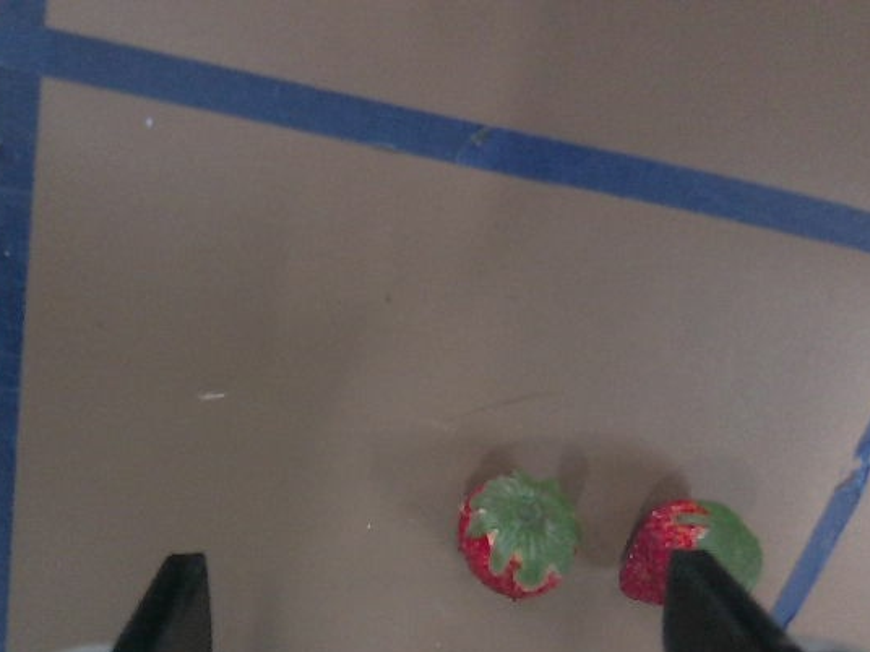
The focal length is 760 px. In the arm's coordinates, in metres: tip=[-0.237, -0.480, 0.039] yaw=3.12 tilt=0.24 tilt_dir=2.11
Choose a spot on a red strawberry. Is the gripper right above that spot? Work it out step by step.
Red strawberry: at (685, 526)
Spot straight below the gripper: (402, 457)
Offset right in the image ≈ 0.073 m
Offset up in the image ≈ -0.016 m
Image right, in the arm's axes = (cos(yaw), sin(yaw)) = (cos(3.12), sin(3.12)) = (-1.000, 0.022)
Image up, in the arm's axes = (-sin(yaw), cos(yaw)) = (-0.022, -1.000)
Move = offset right × image right + offset up × image up = 0.073 × (-1.000, 0.022) + (-0.016) × (-0.022, -1.000) = (-0.073, 0.018) m
Target = tip + move = (-0.237, -0.480) + (-0.073, 0.018) = (-0.310, -0.462) m
Distance to move = √((-0.073)² + 0.018²) = 0.075 m
Lined up (within 0.02 m)? 0.075 ≥ 0.02, so no
